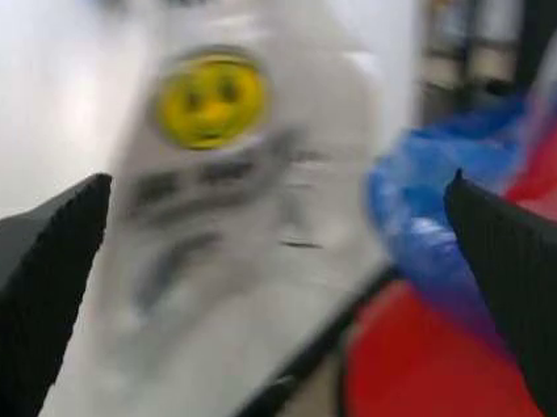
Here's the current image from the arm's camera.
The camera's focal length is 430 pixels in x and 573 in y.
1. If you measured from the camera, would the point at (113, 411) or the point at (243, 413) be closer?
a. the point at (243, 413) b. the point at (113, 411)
b.
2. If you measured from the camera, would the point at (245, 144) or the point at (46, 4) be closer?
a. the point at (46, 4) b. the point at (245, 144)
a.
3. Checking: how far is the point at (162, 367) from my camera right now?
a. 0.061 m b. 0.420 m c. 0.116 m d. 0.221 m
b.
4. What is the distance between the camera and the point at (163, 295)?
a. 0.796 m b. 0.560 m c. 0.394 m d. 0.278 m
c.
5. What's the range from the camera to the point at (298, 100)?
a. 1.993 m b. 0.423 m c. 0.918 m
b.
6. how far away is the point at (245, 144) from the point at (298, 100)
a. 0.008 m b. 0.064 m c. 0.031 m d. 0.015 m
b.
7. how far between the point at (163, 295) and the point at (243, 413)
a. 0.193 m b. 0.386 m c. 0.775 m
a.
